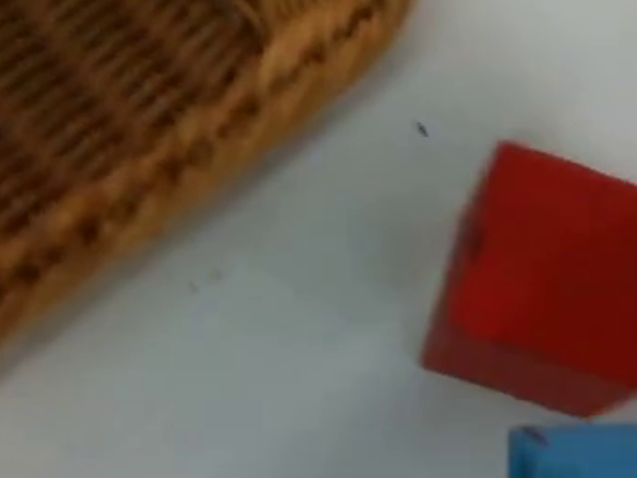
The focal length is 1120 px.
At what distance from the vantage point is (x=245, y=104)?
10.28 inches

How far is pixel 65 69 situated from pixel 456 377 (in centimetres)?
13.7

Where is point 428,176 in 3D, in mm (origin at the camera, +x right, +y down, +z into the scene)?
(32, -18, 327)

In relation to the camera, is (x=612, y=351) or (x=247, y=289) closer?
(x=612, y=351)

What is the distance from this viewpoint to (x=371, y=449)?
11.88 inches

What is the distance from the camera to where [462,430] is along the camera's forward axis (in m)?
0.305

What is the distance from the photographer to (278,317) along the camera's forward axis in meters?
0.311

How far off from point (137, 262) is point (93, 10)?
7.3cm

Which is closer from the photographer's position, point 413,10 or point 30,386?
point 30,386

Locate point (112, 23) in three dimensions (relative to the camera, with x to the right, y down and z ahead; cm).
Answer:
(-5.8, -6.0, 32.5)

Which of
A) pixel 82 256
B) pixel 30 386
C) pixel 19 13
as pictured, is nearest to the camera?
pixel 82 256

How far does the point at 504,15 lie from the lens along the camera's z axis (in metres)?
0.345

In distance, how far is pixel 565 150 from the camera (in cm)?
33.3

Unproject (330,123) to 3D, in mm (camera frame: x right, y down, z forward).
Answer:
(4, -34, 330)

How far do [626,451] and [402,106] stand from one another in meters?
0.225

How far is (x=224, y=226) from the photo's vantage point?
0.318 meters

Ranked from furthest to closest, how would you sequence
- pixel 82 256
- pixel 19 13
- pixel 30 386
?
pixel 19 13 → pixel 30 386 → pixel 82 256

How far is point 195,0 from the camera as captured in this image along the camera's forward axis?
330 mm

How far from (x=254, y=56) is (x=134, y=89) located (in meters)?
0.035

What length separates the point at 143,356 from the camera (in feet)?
1.001

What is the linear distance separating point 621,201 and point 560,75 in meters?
0.077

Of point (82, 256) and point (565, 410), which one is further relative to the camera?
point (565, 410)
